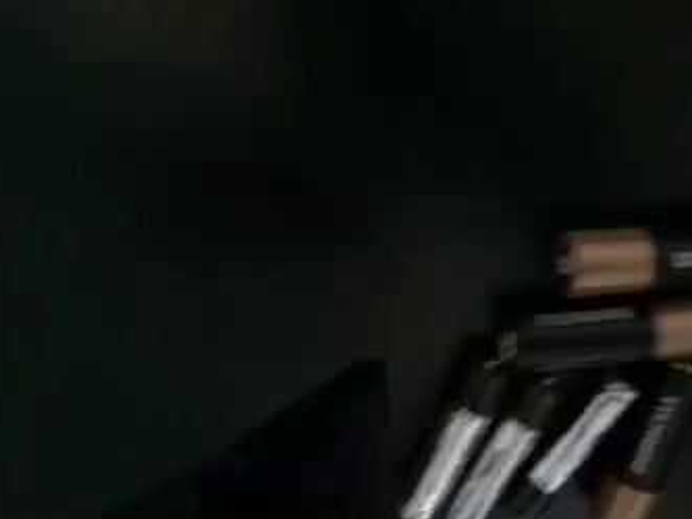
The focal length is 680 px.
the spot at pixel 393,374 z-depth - 0.16 m
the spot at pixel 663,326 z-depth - 0.14 m
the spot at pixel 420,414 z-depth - 0.16 m
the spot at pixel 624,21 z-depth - 0.13 m
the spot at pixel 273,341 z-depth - 0.15 m
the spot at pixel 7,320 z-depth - 0.15 m
